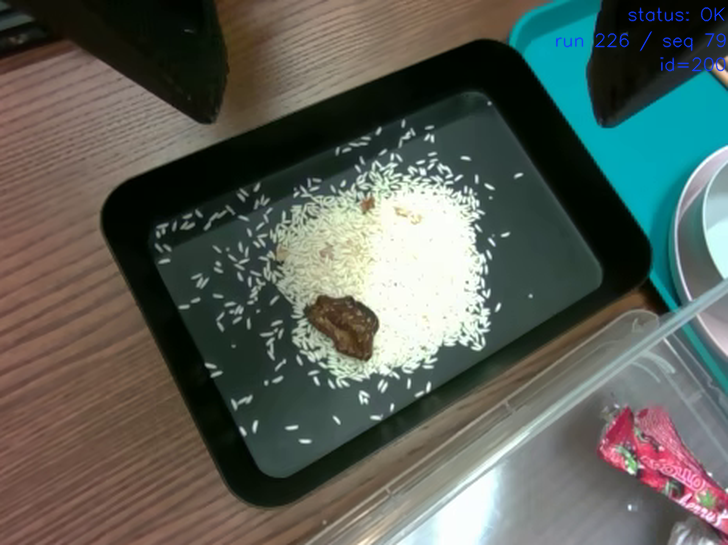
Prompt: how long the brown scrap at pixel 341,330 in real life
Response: Approximately 1.6 in

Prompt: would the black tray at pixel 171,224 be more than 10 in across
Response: No

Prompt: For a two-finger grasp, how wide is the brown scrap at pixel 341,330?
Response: Approximately 1.1 in

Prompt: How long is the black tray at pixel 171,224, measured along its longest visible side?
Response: Approximately 10.9 in

